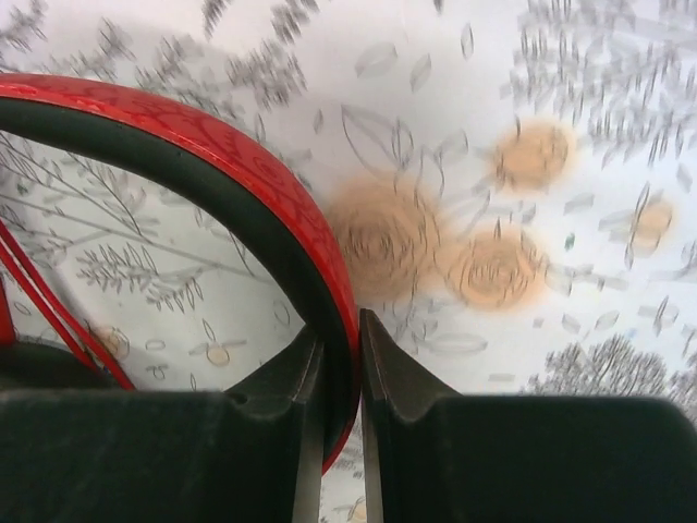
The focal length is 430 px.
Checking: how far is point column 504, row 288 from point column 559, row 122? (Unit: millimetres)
55 millimetres
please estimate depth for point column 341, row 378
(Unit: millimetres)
122 millimetres
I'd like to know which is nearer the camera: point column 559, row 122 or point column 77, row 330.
Point column 559, row 122
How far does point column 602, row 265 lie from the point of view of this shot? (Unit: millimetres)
142 millimetres
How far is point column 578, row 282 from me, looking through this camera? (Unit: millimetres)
145 millimetres
